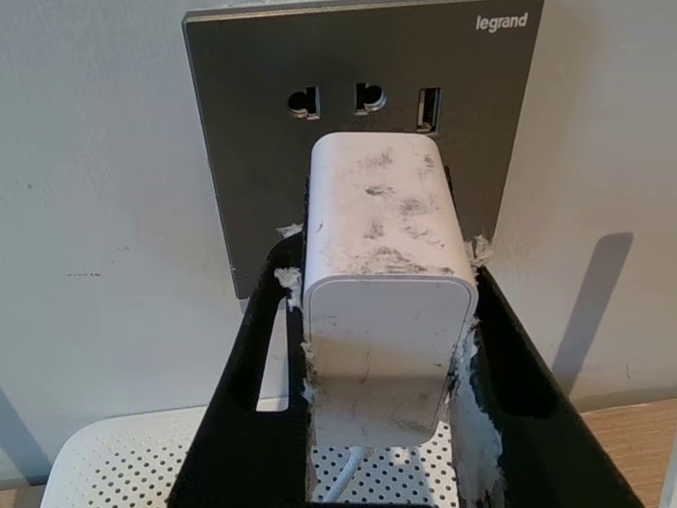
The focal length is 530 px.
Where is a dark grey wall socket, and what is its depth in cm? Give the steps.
Location: (410, 63)
Edge pixels: (209, 156), (522, 96)
Size in pixels = sqrt((522 - 209)^2 + (156 - 96)^2) = 319 px
Actual size ≈ 8.1 cm
Distance = focal length * actual size / size in pixels = 530 * 8.1 / 319 = 13.5 cm
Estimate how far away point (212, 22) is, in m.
0.115
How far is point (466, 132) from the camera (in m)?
0.138
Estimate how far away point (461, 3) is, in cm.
11.7
